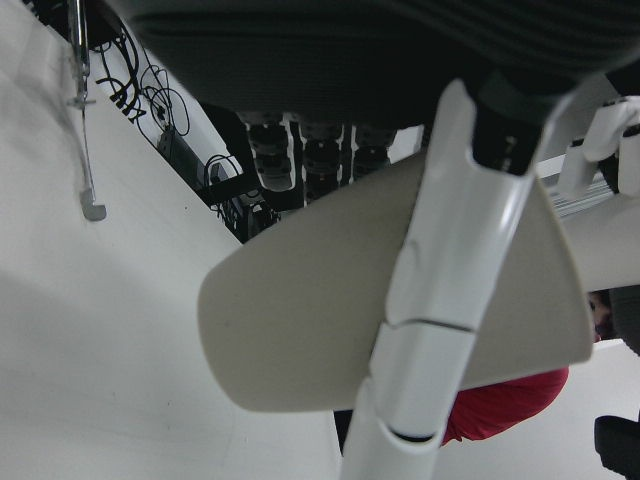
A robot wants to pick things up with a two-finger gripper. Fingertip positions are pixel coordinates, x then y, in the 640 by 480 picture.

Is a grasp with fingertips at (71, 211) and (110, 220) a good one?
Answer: Yes

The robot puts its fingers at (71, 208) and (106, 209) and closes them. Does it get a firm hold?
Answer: Yes

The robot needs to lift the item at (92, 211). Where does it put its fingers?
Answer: [[78, 171], [97, 233]]

